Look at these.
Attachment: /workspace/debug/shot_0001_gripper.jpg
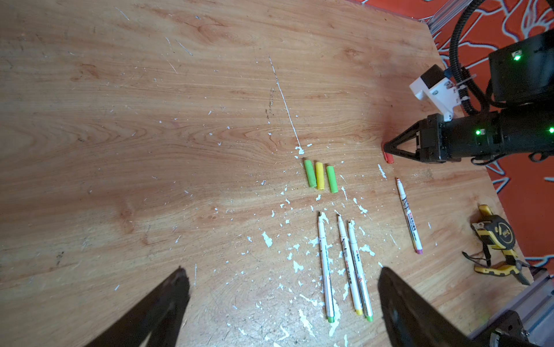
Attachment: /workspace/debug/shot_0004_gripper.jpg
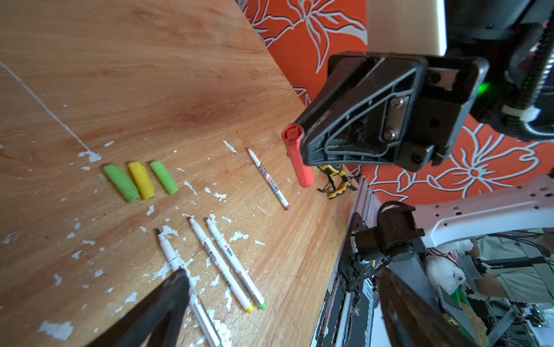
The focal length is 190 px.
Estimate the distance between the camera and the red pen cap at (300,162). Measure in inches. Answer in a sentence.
Along the camera's viewing axis, the red pen cap at (300,162) is 4.4 in out.
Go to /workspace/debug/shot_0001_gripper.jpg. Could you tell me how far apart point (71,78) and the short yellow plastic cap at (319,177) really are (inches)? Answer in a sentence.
The distance of point (71,78) from the short yellow plastic cap at (319,177) is about 13.7 in.
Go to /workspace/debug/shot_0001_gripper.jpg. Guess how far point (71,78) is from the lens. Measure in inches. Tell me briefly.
In camera coordinates, point (71,78) has a depth of 9.3 in.
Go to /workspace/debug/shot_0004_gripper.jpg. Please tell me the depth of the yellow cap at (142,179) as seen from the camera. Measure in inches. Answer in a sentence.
The estimated depth of the yellow cap at (142,179) from the camera is 8.6 in.
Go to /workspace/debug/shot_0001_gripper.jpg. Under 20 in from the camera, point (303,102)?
yes
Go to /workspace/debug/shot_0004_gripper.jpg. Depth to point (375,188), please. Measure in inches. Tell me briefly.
In camera coordinates, point (375,188) has a depth of 28.5 in.
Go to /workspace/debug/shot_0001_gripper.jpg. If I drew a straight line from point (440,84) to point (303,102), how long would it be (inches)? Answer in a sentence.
A straight line from point (440,84) to point (303,102) would be 8.6 in long.
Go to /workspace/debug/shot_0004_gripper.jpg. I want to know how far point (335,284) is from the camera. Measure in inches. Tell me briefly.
The photo places point (335,284) at a depth of 14.6 in.
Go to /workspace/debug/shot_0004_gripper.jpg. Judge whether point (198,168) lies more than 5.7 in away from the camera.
yes
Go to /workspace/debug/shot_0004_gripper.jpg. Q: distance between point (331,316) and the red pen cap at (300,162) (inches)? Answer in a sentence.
distance from point (331,316) to the red pen cap at (300,162) is roughly 13.2 in
